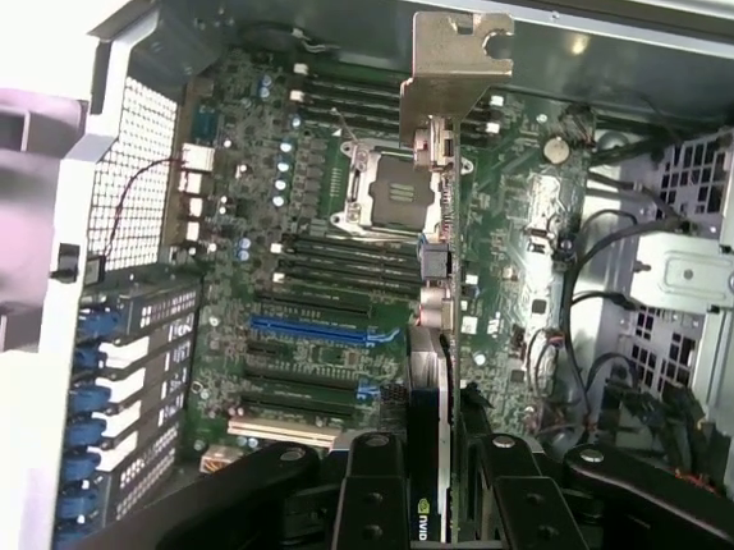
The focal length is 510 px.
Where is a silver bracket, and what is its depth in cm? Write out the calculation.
Pixel: (686, 274)
Edges: (694, 312), (706, 239)
Size in the image = √((706 − 694)² + (312 − 239)²) = 74 px
True size ≈ 4.8 cm
Depth = focal length × true size ÷ size in the image = 510 × 4.8 ÷ 74 = 33.1 cm
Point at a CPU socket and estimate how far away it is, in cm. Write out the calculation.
Pixel: (393, 197)
Edges: (382, 239), (396, 148)
Size in the image = √((396 − 382)² + (239 − 148)²) = 92 px
True size ≈ 7.1 cm
Depth = focal length × true size ÷ size in the image = 510 × 7.1 ÷ 92 = 39.4 cm
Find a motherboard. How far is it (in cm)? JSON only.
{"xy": [311, 207], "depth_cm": 38.7}
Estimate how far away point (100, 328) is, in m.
0.27
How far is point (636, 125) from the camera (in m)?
0.41
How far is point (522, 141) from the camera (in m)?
0.39
